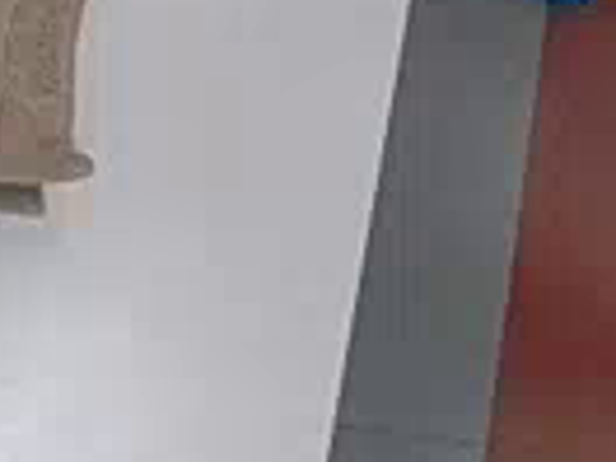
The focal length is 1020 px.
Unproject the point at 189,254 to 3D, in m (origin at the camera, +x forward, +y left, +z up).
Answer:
(0.405, 0.047, -0.009)

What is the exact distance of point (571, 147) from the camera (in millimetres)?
2456

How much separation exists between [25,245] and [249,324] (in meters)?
0.116

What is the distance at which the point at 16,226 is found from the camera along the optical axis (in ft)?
1.136

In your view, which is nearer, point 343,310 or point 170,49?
point 170,49

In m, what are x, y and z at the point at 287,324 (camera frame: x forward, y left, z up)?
(0.450, 0.009, -0.040)

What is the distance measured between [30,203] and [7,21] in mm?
59

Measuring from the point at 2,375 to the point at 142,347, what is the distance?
60mm

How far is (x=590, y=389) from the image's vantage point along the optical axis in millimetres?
2591

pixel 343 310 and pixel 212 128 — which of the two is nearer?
pixel 212 128

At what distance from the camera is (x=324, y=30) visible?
459 millimetres

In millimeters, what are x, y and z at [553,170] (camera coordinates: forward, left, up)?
(2387, -578, 145)

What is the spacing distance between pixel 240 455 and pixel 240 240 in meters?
0.090

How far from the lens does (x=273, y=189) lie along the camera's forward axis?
1.440 ft

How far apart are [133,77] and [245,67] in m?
0.060

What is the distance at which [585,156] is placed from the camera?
252.0 centimetres

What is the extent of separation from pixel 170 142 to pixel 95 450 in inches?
4.64

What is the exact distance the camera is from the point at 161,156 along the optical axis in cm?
39.1

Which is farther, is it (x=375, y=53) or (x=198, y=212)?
(x=375, y=53)

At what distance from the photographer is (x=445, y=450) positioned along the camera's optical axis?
81.50 inches

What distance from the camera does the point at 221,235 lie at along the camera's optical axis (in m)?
0.417
